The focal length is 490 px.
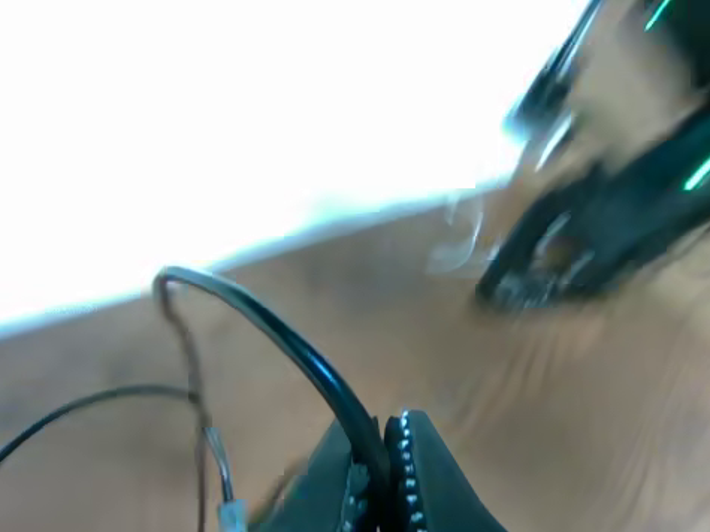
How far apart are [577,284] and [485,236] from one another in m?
0.620

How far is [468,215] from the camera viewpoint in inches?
35.05

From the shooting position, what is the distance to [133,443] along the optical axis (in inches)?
18.06

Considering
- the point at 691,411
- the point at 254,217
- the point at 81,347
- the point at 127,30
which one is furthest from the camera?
the point at 691,411

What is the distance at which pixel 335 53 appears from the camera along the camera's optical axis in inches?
20.58

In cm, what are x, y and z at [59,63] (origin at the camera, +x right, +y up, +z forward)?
(-22.1, 15.2, 37.5)

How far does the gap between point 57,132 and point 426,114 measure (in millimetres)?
459

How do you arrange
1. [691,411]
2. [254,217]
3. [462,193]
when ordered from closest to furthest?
1. [254,217]
2. [691,411]
3. [462,193]

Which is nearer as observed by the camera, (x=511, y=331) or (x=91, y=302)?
(x=91, y=302)

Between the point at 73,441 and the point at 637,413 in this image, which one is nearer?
the point at 73,441

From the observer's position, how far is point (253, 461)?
1.548 feet

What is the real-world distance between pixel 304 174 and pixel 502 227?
43.7 cm

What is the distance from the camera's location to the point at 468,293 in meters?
0.729

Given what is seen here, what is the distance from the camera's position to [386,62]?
57.3 centimetres

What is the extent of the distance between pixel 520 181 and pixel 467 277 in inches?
13.89

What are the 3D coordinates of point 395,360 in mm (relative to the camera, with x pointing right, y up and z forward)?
(51, -117, 601)

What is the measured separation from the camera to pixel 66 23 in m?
0.361

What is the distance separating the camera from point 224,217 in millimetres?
580

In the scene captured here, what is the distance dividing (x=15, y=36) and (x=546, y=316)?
698mm

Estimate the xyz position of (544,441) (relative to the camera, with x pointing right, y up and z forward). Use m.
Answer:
(0.227, -0.210, 0.565)

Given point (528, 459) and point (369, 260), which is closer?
point (528, 459)

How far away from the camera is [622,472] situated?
1.833 ft

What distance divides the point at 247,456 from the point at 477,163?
63.4 centimetres
